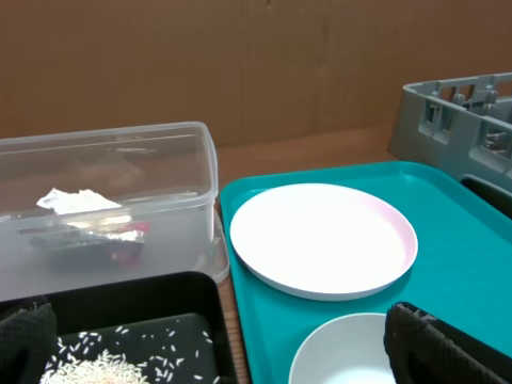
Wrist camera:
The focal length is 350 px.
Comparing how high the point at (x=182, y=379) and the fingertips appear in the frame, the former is lower.
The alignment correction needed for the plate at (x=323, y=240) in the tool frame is 11 cm right and 14 cm down.
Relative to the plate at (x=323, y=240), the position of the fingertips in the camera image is lower.
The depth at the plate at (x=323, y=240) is 37 cm.
